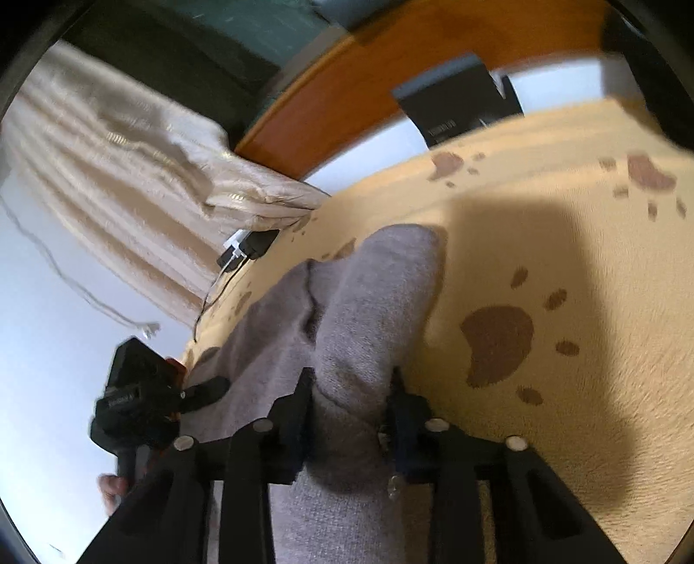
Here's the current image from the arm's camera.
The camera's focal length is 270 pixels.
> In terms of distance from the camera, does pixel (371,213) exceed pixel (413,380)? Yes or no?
yes
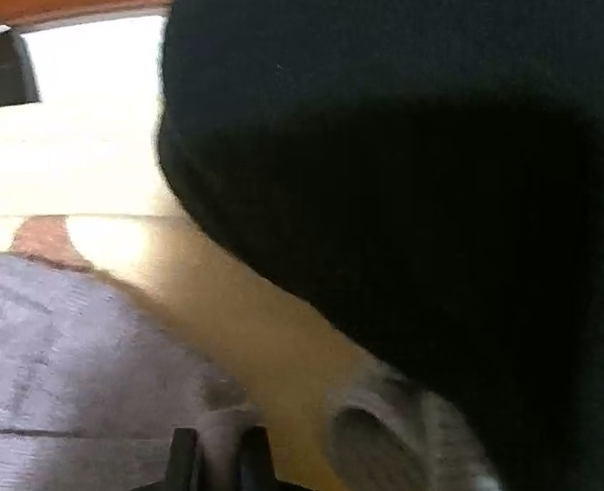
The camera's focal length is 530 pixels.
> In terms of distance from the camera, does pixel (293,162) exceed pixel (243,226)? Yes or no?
no
